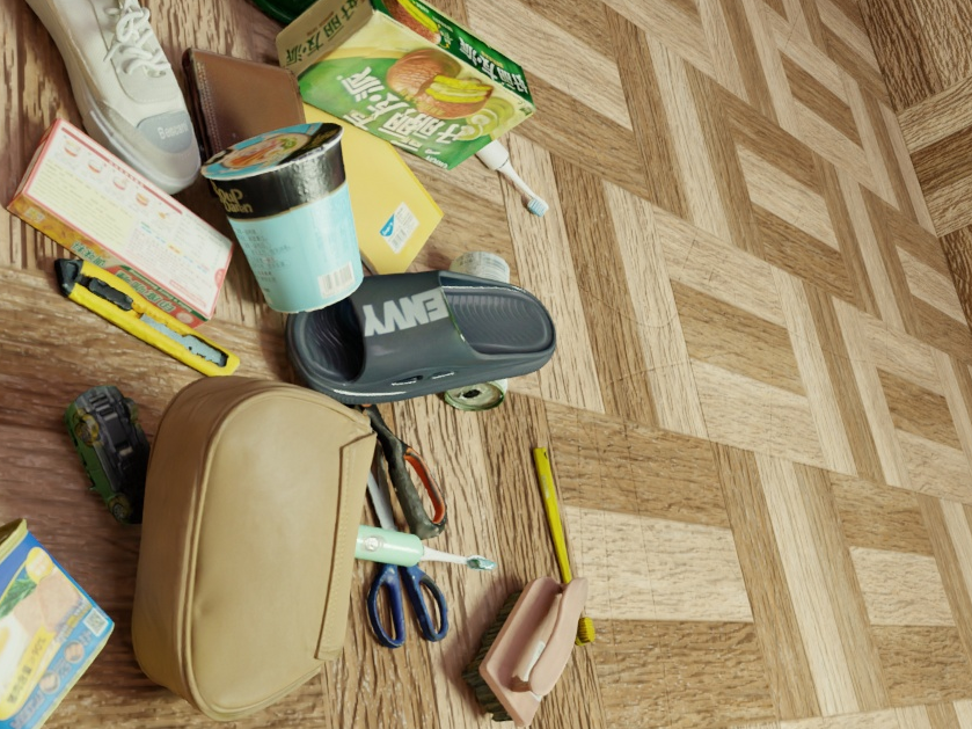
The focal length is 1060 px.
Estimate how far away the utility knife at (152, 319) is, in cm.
74.7
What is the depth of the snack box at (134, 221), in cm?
75.3
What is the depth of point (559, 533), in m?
0.993
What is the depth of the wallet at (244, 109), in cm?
86.8
